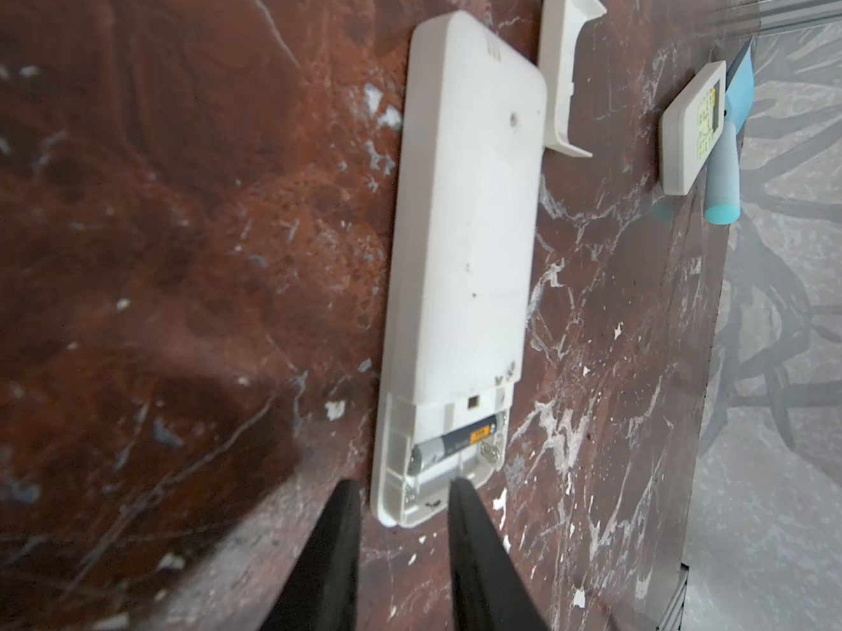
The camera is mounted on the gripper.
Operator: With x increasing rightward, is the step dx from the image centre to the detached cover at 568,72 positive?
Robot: yes
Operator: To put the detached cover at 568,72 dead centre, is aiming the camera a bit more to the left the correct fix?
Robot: no
